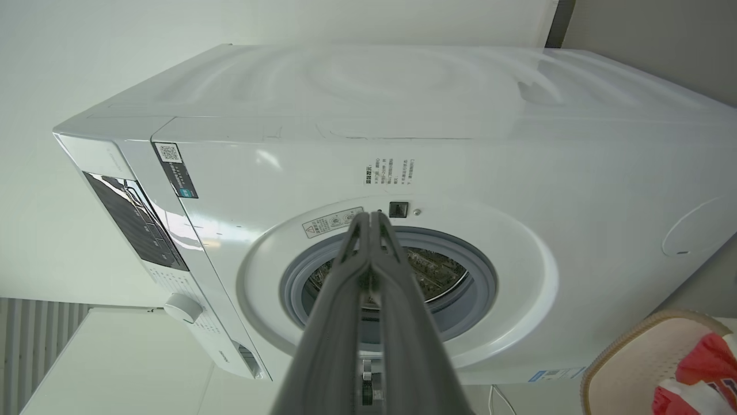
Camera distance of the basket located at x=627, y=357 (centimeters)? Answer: 41.0
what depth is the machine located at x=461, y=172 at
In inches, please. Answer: 11.1
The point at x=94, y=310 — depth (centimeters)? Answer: 134.1
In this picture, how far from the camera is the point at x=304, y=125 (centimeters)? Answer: 28.5
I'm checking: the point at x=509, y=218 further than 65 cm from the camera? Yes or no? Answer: No.
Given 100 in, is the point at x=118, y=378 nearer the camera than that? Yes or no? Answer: Yes.
